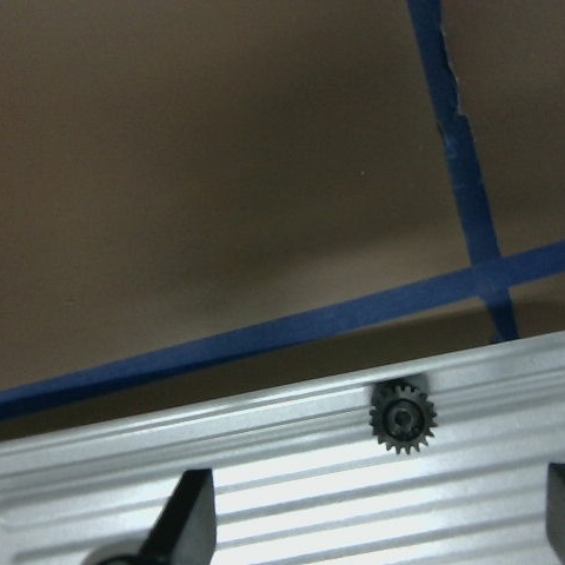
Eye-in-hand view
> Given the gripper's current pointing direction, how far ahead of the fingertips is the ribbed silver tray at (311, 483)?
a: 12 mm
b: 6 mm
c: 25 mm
c
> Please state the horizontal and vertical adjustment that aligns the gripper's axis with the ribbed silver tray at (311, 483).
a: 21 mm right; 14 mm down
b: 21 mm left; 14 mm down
b
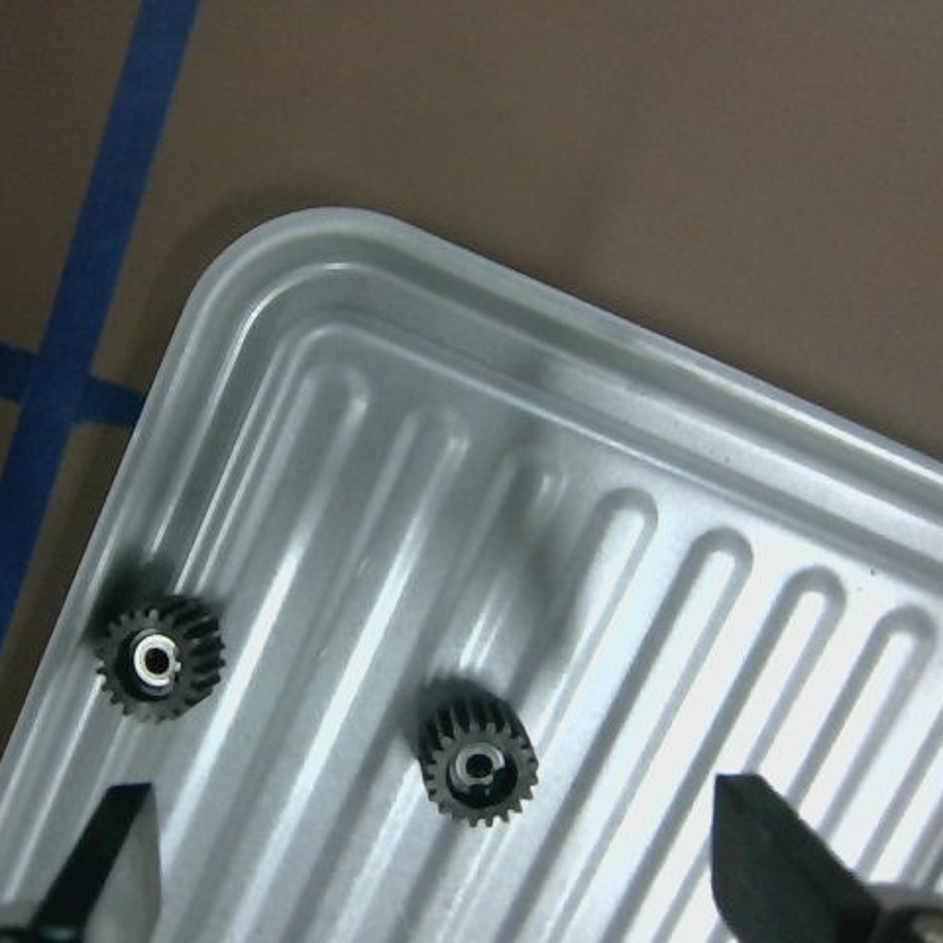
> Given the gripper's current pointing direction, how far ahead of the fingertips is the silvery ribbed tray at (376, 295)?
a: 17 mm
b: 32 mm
a
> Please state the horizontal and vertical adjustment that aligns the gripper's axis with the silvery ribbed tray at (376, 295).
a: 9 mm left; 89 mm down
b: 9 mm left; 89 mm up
b
